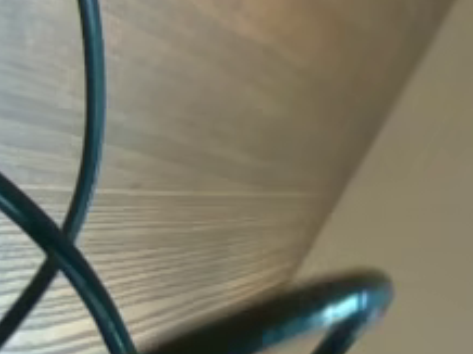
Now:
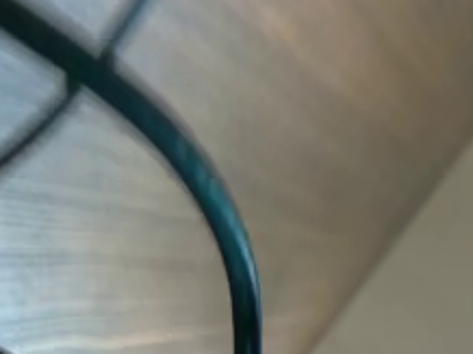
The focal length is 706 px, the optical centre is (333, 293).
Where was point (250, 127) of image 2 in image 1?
[167, 93]
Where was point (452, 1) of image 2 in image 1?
out of view
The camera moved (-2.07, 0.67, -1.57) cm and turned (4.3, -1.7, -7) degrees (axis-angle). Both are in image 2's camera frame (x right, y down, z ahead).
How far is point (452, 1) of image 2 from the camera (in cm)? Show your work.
In image 1: out of view, so can't triangulate
Depth by eye ≈ 55.1 cm
